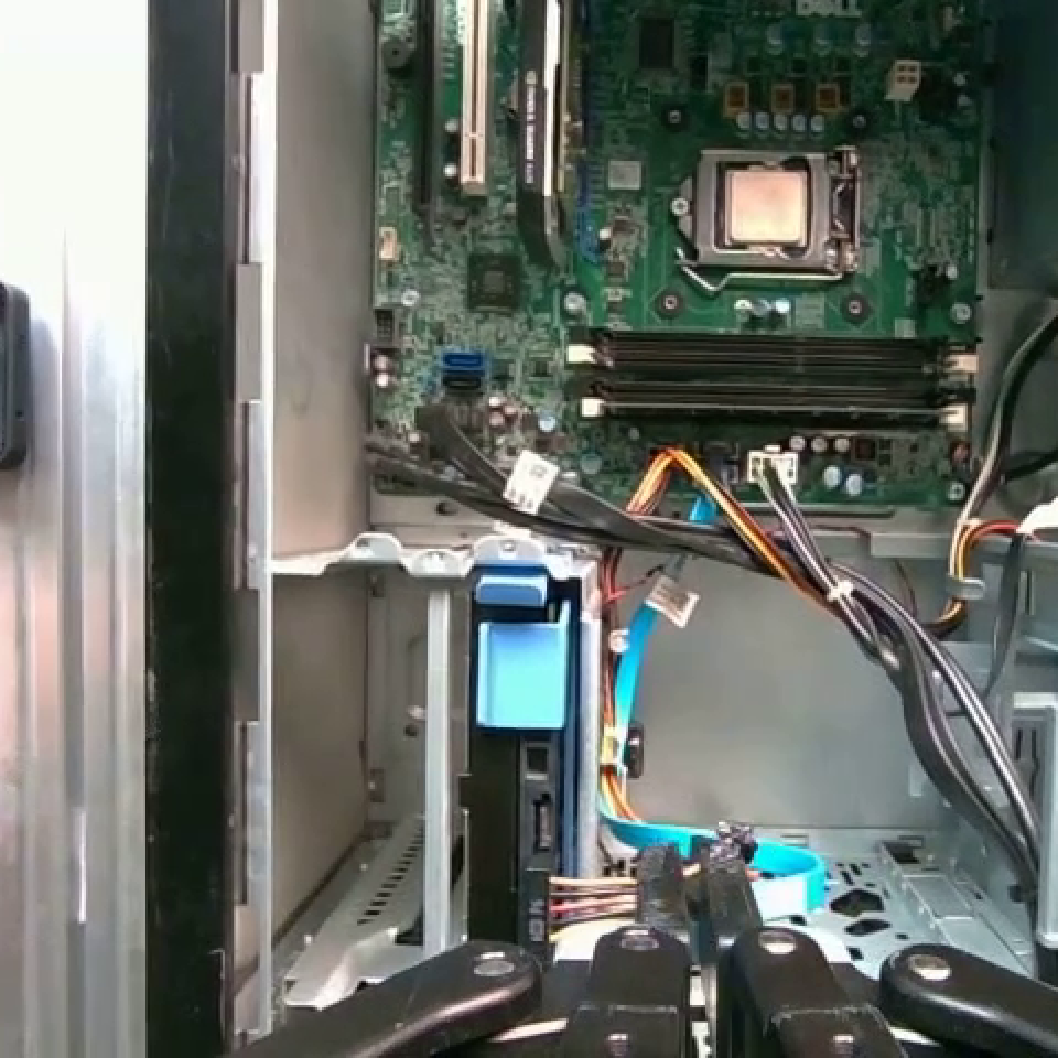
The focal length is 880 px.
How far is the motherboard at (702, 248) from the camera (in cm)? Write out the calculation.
Actual span ~ 24.3 cm
Edge pixels: (376, 239), (978, 257)
Span in pixels = sqrt((978 - 376)**2 + (257 - 239)**2) = 602 px
Distance from the camera = focal length * actual span / span in pixels = 880 * 24.3 / 602 = 35.5 cm
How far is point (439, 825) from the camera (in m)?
0.220
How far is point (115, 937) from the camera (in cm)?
37.9
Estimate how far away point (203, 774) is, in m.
0.199
